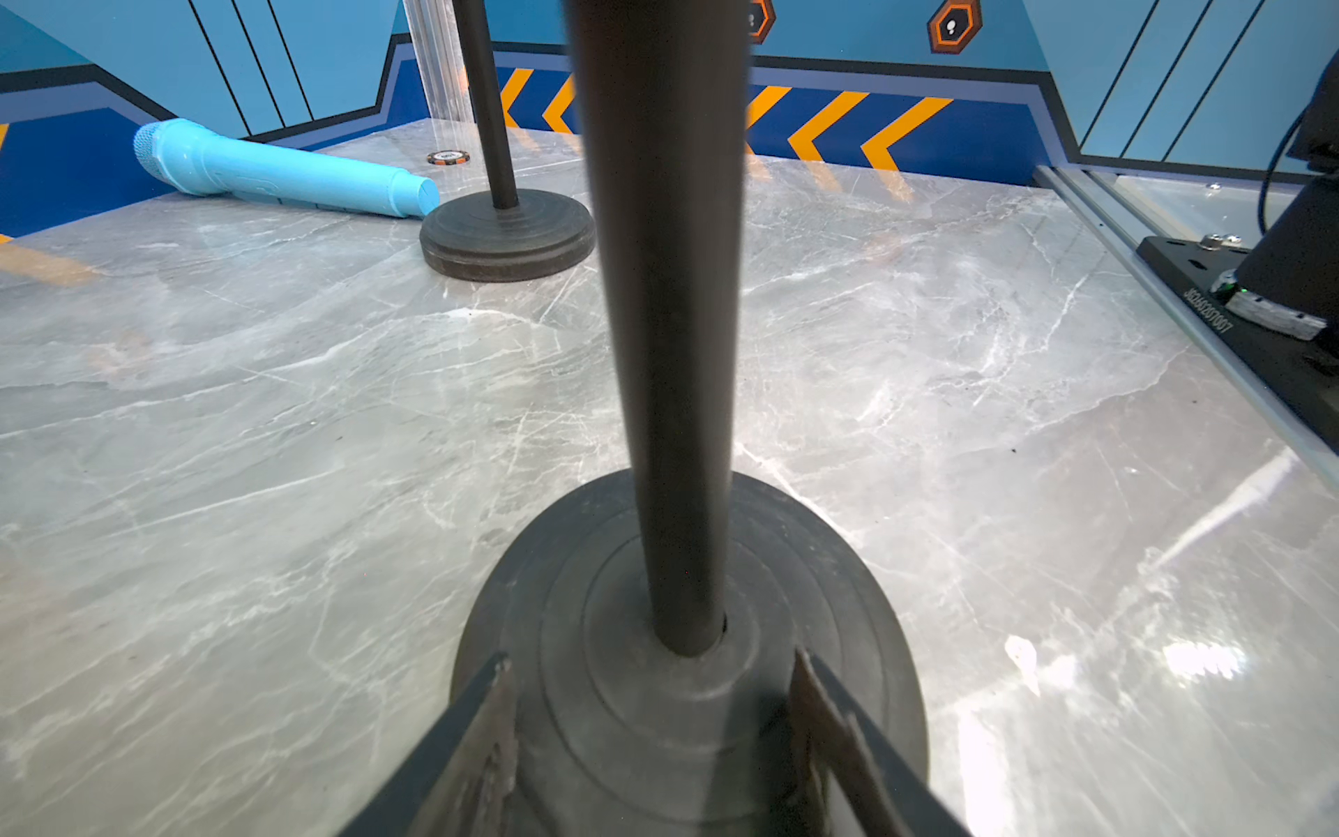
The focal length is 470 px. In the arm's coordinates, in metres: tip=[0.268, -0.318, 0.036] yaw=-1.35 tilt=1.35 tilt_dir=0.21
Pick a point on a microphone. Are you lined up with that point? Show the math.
Microphone: at (284, 169)
Where the gripper would land if it went straight down: (656, 680)
Offset right in the picture: about -0.271 m
Offset up in the picture: about 0.329 m
Picture right, in the arm's axes = (cos(yaw), sin(yaw)) = (cos(-1.35), sin(-1.35)) = (0.219, -0.976)
Picture up, in the arm's axes = (-sin(yaw), cos(yaw)) = (0.976, 0.219)
Move = offset right * picture right + offset up * picture up = -0.271 * (0.219, -0.976) + 0.329 * (0.976, 0.219) = (0.262, 0.337) m
Target = tip + move = (0.268, -0.318) + (0.262, 0.337) = (0.530, 0.019) m
Distance to move = sqrt(0.262^2 + 0.337^2) = 0.427 m
Lined up (within 0.02 m)? 0.427 >= 0.02, so no
